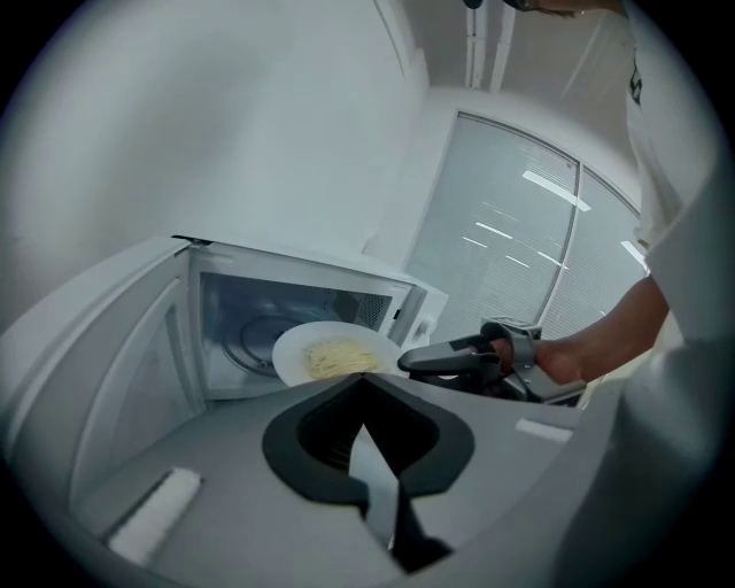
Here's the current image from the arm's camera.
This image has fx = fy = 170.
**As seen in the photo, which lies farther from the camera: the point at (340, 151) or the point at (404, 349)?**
The point at (340, 151)

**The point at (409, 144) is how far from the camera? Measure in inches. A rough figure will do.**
Around 41 inches

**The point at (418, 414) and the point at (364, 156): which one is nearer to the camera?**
The point at (418, 414)

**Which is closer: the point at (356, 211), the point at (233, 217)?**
The point at (233, 217)

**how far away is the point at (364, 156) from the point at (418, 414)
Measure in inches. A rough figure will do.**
Around 45 inches

